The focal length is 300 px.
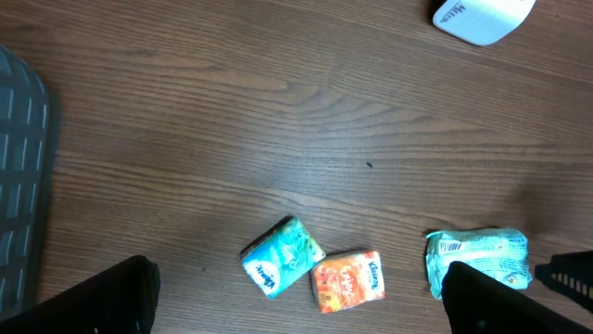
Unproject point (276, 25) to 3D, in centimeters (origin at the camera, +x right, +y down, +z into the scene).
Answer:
(-2.4, -16.2, 34.2)

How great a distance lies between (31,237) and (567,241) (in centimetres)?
61.6

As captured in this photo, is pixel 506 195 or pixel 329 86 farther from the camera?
pixel 506 195

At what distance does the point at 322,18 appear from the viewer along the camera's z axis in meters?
0.352

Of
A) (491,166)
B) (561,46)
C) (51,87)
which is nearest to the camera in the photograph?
(51,87)

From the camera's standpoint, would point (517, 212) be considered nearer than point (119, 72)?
No

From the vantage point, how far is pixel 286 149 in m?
0.339

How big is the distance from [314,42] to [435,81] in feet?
0.521

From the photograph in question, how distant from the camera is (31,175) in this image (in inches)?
9.81

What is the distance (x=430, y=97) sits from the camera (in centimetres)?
37.3

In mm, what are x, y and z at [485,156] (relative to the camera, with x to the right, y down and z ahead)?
(242, -15, 384)

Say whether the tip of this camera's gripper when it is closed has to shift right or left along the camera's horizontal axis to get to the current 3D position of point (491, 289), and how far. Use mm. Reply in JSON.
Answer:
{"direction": "right", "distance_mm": 49}

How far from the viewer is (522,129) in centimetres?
39.5

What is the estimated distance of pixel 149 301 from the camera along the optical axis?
0.313 feet

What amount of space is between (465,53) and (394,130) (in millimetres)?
144

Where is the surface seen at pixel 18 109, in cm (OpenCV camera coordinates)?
(-20.4, -4.3, 21.8)

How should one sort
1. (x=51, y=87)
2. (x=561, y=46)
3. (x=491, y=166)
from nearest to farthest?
(x=51, y=87)
(x=491, y=166)
(x=561, y=46)

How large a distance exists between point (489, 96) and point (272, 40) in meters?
0.287

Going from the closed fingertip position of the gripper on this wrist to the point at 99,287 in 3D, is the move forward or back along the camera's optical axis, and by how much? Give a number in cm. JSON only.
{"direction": "back", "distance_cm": 2.3}

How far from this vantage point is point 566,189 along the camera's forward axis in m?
0.405

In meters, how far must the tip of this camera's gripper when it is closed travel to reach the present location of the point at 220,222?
0.245

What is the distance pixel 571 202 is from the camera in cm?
40.6

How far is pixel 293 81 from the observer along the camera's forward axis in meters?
0.343

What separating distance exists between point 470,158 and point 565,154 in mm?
149

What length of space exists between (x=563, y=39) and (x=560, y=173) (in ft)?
0.609

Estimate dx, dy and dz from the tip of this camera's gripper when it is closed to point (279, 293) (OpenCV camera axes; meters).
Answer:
(-0.018, 0.095, 0.212)

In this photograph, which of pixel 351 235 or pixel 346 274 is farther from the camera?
pixel 351 235
